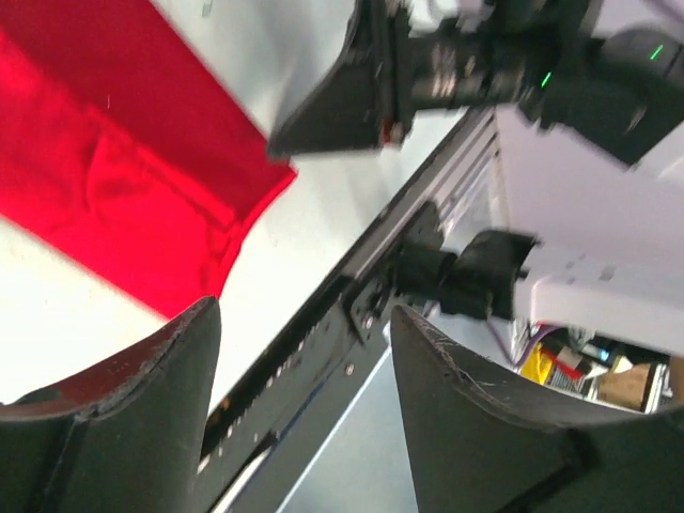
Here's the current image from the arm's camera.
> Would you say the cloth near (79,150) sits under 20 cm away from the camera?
No
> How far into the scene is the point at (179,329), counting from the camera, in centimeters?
11.1 cm
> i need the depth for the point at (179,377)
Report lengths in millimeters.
98 mm
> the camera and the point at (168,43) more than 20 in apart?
No
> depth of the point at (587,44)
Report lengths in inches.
11.5 in
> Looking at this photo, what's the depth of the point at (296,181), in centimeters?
40.2 cm
